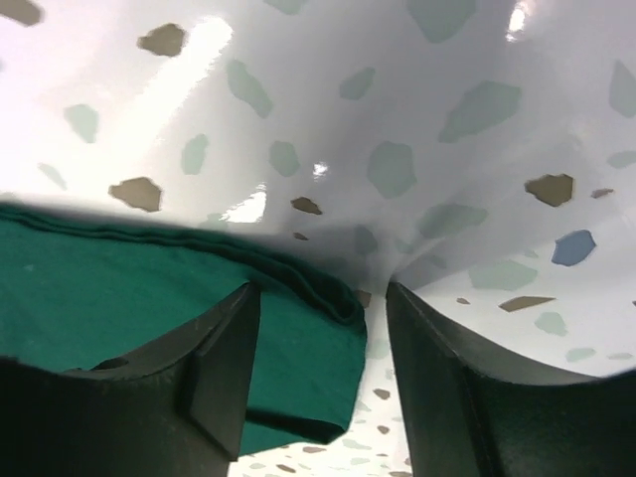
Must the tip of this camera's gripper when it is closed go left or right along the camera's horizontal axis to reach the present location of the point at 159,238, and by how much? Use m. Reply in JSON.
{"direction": "left", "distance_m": 0.060}

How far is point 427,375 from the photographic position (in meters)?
0.089

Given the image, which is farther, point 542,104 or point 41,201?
point 41,201

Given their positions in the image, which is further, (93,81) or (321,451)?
(321,451)

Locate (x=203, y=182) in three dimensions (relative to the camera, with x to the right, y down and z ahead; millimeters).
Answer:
(-40, -21, 128)

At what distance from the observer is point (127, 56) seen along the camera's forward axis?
10.2 centimetres

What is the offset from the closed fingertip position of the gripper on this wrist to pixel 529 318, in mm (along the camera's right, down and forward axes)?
(82, 11, 5)

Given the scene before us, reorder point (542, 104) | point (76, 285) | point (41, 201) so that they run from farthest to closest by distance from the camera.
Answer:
point (76, 285) → point (41, 201) → point (542, 104)

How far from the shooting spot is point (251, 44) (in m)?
0.095

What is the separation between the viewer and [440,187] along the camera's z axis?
0.379 feet

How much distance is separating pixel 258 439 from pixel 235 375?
0.182 metres

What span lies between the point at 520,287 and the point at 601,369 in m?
0.069

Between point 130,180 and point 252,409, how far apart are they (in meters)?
0.171

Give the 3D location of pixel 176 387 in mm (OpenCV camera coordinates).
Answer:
(-26, 25, 67)

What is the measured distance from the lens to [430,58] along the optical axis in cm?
9.1

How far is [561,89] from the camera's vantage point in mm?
92

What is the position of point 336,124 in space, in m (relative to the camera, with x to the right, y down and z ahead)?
(0.003, -0.033, 0.106)

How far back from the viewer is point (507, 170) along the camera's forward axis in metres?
0.109

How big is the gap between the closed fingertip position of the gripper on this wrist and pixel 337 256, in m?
0.017

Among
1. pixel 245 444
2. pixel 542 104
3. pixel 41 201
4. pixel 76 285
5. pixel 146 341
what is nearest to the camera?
pixel 542 104

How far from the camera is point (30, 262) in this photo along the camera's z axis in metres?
0.165

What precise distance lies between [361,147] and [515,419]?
3.10 inches

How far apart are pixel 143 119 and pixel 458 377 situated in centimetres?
10.9

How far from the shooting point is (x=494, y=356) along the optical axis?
79 millimetres

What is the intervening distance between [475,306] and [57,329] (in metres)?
0.205

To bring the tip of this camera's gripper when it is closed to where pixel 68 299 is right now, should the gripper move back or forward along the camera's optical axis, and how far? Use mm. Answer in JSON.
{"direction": "forward", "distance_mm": 32}

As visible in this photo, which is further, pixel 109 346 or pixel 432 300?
pixel 109 346
